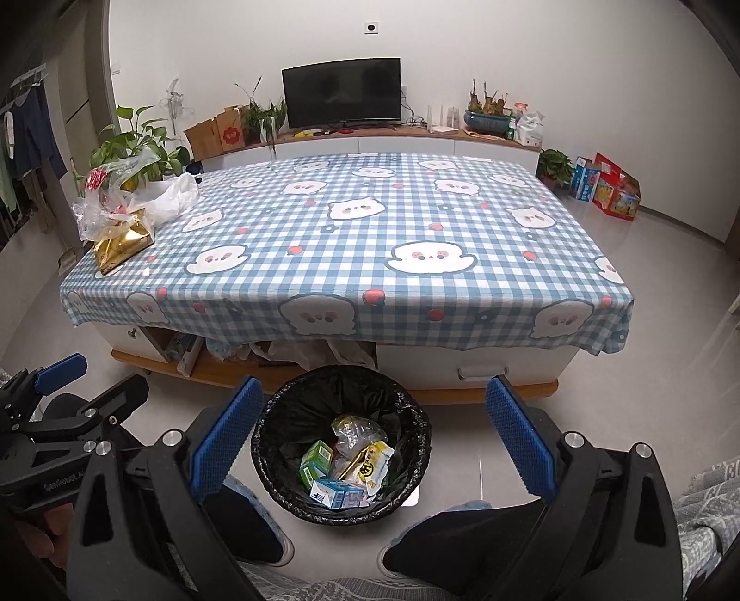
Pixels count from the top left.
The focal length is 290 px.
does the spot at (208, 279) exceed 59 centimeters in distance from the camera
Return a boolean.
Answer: False
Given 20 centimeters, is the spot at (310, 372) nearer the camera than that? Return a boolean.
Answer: False
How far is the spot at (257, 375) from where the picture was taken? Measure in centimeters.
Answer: 59.6 centimeters.
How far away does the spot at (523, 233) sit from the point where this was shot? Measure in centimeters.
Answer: 43.9 centimeters.
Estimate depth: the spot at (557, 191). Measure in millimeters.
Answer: 1680 millimeters.
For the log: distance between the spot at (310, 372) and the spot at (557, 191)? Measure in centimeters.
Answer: 208.4 centimeters.
